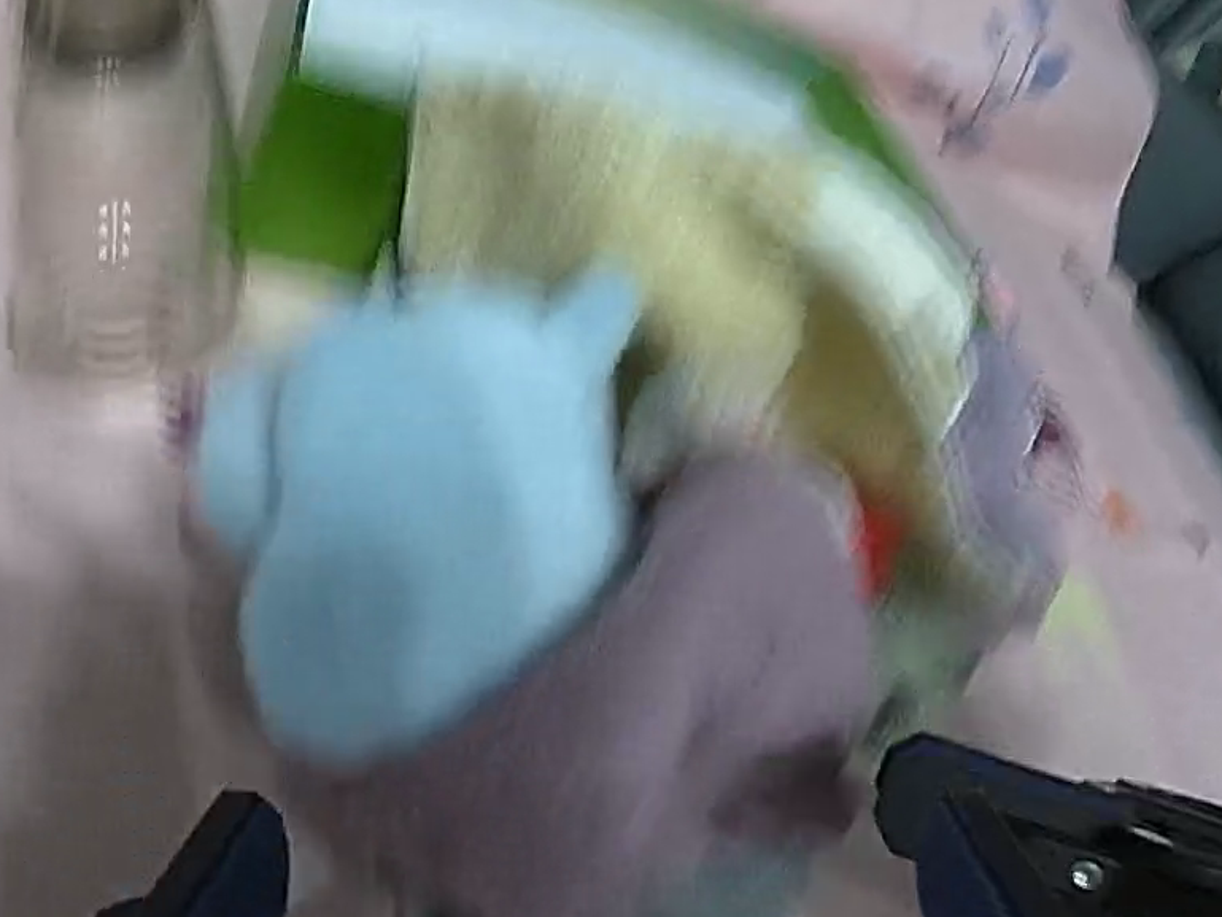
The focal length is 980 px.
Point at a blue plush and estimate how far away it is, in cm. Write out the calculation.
Position in the image: (415, 490)
Edges: (388, 296), (498, 685)
Size in the image = sqrt((498 - 388)^2 + (685 - 296)^2) = 404 px
Real size: about 6.5 cm
Depth = focal length * real size / size in the image = 980 * 6.5 / 404 = 15.8 cm
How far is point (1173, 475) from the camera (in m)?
0.61
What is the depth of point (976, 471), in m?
0.30
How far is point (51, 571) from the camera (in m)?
0.18
